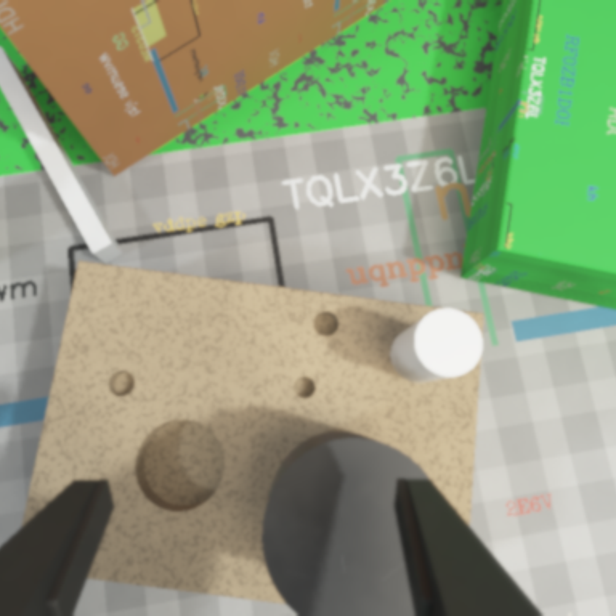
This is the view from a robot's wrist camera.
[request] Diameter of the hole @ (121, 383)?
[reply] 0.9 centimetres
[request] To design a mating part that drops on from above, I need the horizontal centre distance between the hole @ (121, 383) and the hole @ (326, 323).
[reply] 7.5 centimetres
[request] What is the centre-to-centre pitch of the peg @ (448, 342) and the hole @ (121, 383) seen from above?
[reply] 10.6 centimetres
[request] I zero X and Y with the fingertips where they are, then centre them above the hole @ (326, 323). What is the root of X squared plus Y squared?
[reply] 5.2 centimetres
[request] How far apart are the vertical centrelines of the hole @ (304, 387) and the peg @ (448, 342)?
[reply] 4.2 centimetres
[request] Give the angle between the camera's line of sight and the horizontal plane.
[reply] 79°
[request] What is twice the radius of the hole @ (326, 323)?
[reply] 0.9 centimetres
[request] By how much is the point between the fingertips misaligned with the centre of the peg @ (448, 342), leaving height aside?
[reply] 6.5 centimetres
